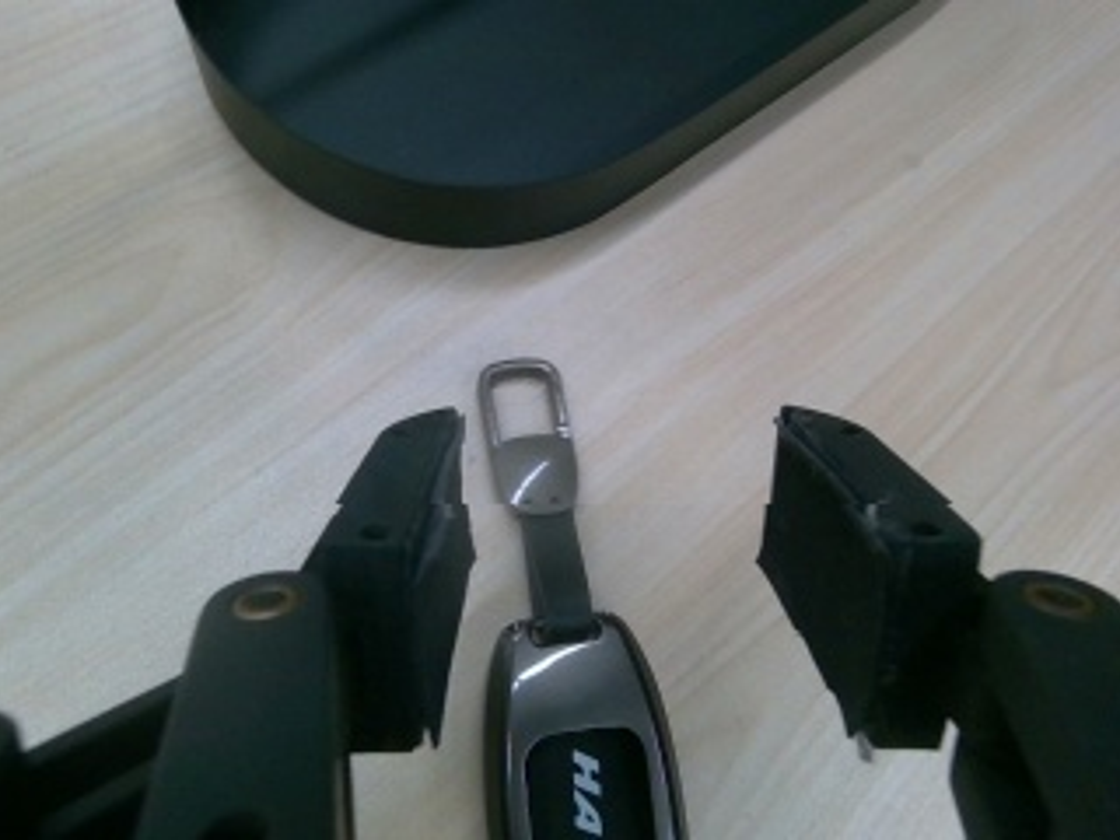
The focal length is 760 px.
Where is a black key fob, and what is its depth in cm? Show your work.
Location: (579, 764)
Edge pixels: (488, 726), (666, 726)
Size in the image = 666 − 488 = 178 px
Real size ≈ 3.8 cm
Distance = focal length × real size ÷ size in the image = 760 × 3.8 ÷ 178 = 16.2 cm
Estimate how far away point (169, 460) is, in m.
0.18
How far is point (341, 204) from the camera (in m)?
0.20
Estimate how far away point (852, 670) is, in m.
0.08
